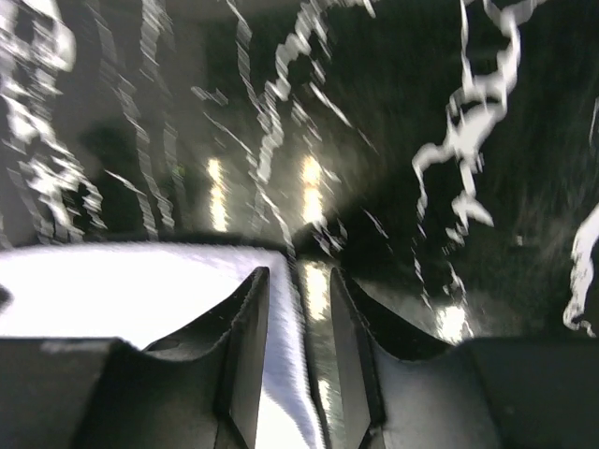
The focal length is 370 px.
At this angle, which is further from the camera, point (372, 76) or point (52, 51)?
point (52, 51)

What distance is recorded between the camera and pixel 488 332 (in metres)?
0.14

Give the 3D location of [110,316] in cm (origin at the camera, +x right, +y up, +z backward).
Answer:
(-11.4, -5.2, -21.6)

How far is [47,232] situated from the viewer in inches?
8.73

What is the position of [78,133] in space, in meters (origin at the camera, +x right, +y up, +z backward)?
(-0.115, 0.049, -0.185)

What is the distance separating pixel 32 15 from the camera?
0.17 metres

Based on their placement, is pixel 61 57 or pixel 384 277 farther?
pixel 61 57

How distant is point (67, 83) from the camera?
177 millimetres

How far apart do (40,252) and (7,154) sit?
0.196 feet

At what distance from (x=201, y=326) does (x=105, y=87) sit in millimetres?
139

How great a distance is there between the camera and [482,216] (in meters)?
0.13

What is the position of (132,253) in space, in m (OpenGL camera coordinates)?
(-0.091, -0.014, -0.195)

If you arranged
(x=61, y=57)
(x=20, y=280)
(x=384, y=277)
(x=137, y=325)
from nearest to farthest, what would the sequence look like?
1. (x=384, y=277)
2. (x=61, y=57)
3. (x=137, y=325)
4. (x=20, y=280)

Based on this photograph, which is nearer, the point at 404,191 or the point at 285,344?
the point at 404,191

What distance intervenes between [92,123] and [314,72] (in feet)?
0.39

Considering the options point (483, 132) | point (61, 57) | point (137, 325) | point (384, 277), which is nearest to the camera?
point (483, 132)

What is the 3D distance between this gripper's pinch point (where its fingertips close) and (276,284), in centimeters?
2.2

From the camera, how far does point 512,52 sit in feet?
0.35

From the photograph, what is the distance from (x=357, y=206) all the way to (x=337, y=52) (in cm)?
5.5

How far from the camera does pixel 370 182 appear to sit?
13.7 cm

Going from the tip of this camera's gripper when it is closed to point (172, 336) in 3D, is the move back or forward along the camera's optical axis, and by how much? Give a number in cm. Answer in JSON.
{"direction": "back", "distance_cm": 6.8}

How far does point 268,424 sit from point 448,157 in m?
0.17

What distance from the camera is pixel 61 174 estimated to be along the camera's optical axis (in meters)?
0.20

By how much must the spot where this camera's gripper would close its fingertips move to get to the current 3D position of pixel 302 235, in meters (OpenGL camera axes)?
(0.002, 0.017, -0.006)

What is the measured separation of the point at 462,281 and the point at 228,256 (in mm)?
101

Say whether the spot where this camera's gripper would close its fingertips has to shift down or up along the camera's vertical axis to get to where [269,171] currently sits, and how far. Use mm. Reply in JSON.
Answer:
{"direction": "up", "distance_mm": 43}

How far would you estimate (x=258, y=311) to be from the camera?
0.12 metres
